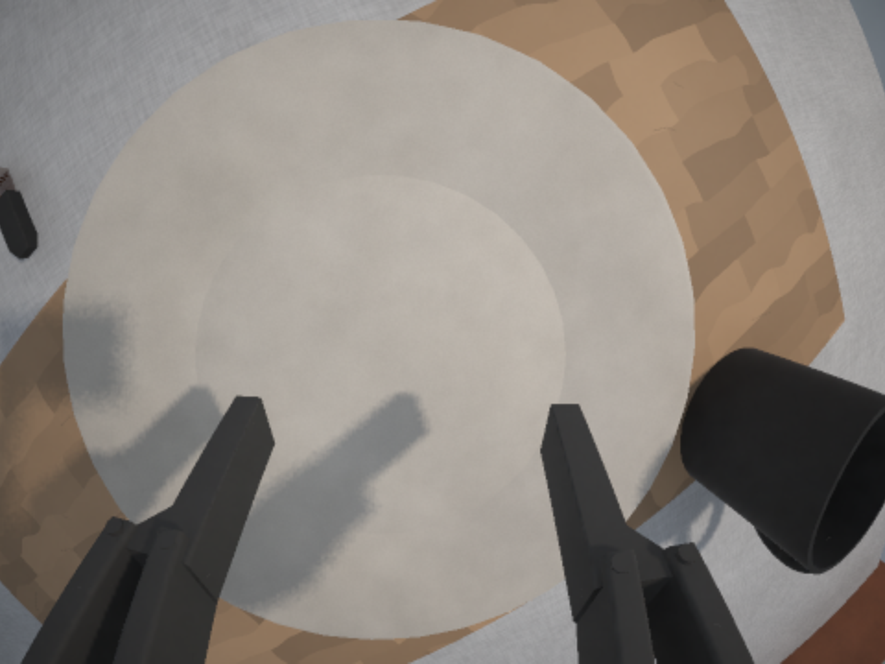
If the hand keeps moving straight where it points, how far until the fingertips are level with the plug? A rough figure will do. Say it as you would aloud.
four centimetres

Need to align with the plug: what's my horizontal and vertical correction? A rough figure will do. Say it as you would aloud.
left by eighteen centimetres and up by six centimetres

What distance along the pointing axis separates the jaws from the surface at column 738, row 537? A rough figure will do. Say it as you would aloud.
four centimetres

gap between jaw tips and the surface at column 100, row 52? A rough figure will do. Say it as you would aloud.
twenty-one centimetres

